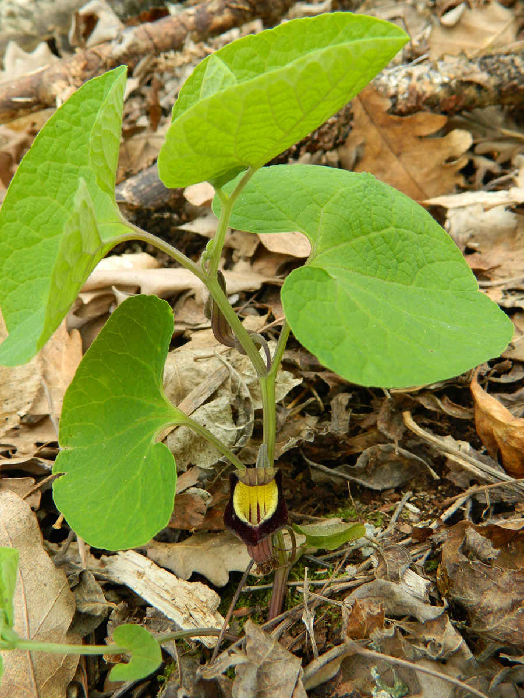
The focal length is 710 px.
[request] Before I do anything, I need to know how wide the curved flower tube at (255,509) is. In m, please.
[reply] about 0.016m
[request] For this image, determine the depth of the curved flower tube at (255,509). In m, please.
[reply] about 0.185m
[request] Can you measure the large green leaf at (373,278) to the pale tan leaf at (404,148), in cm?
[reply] about 17.7cm
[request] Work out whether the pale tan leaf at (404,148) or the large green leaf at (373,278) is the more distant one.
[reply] the pale tan leaf
